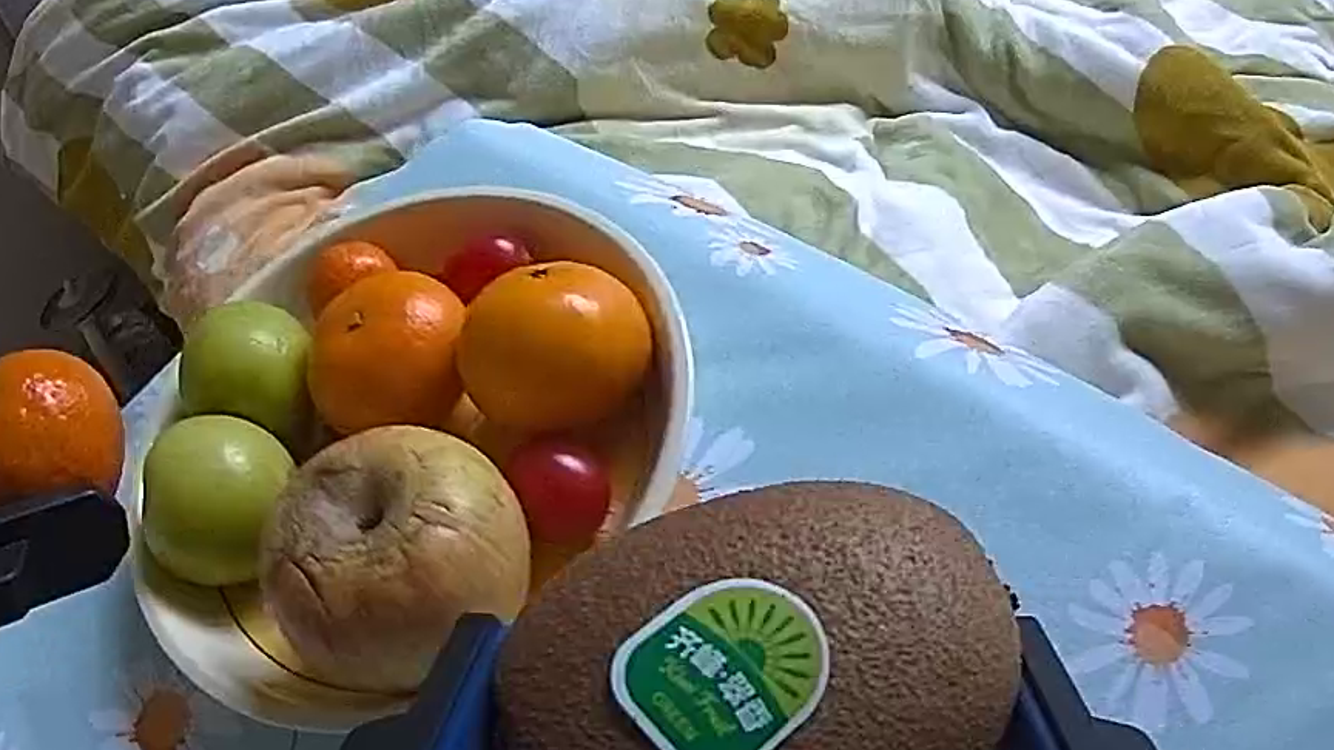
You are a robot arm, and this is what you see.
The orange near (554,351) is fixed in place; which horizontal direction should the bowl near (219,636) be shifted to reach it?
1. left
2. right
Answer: 2.
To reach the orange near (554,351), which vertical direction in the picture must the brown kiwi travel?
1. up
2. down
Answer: 1.
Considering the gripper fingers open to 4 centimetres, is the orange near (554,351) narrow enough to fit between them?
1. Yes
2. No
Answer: 2.
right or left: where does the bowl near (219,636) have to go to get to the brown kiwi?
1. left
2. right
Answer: 2.
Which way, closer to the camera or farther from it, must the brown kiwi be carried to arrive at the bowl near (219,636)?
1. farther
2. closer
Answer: 1.
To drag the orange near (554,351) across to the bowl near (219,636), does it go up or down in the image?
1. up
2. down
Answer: 2.
